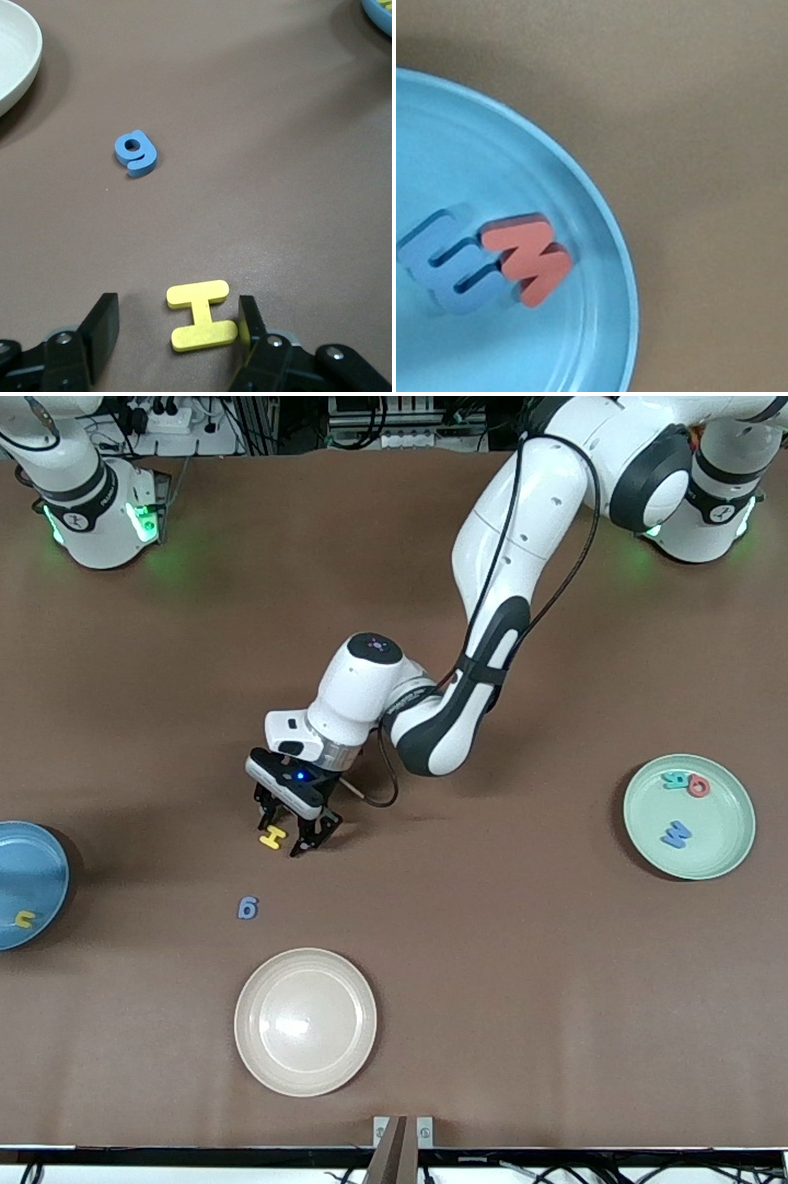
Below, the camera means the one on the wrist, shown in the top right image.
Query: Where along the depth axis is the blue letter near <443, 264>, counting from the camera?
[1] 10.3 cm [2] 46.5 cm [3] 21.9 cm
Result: 3
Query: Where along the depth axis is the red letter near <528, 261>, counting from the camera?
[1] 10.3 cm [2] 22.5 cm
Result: 2
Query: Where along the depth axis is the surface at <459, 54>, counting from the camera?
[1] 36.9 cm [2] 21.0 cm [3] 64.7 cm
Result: 2
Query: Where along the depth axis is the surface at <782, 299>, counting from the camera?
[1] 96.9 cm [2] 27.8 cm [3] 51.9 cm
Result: 2
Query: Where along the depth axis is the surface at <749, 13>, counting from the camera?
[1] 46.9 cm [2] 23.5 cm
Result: 2
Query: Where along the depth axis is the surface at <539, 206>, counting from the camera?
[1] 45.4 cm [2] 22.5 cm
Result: 2
